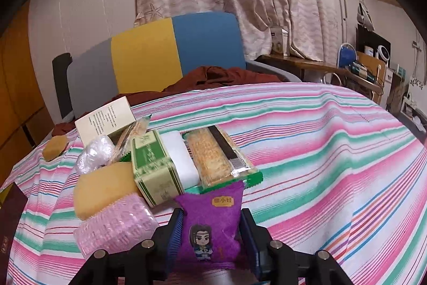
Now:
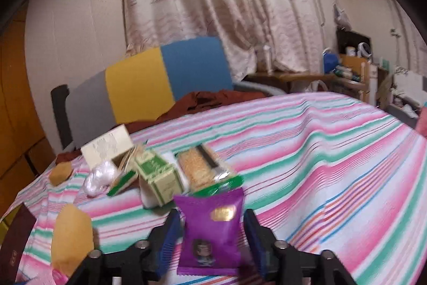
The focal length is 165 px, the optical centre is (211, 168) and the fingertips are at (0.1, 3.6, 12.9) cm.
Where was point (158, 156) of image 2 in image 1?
[159, 141]
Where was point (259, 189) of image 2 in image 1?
[280, 190]
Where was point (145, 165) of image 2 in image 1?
[141, 152]
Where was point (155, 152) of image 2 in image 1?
[157, 134]
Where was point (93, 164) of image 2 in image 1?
[87, 140]
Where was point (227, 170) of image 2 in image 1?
[245, 164]
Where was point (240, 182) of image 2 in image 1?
[259, 179]
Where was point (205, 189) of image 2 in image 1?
[220, 184]
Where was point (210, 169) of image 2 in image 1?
[226, 161]
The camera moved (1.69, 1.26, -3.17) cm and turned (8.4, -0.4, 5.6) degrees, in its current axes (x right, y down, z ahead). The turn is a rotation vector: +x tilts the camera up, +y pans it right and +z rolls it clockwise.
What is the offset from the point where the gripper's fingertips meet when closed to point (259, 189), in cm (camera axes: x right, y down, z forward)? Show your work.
In image 1: (280, 190)
Lens distortion: too large to triangulate
Depth by eye: about 17.2 cm
Right of the camera: about 5.2 cm
Down from the camera: about 2.2 cm
Offset = (right, down, depth) - fingertips = (5.2, 2.2, 17.2) - (0.1, 3.6, 12.9) = (5.1, -1.4, 4.3) cm
Between the fingers? no
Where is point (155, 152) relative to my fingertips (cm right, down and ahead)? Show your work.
In image 1: (157, 134)
Lens distortion: too large to triangulate
Depth by eye: about 18.4 cm
Right of the camera: about -6.4 cm
Down from the camera: about -1.8 cm
Offset = (right, down, depth) - fingertips = (-6.4, -1.8, 18.4) - (0.1, 3.6, 12.9) = (-6.5, -5.4, 5.5) cm
Between the fingers? no
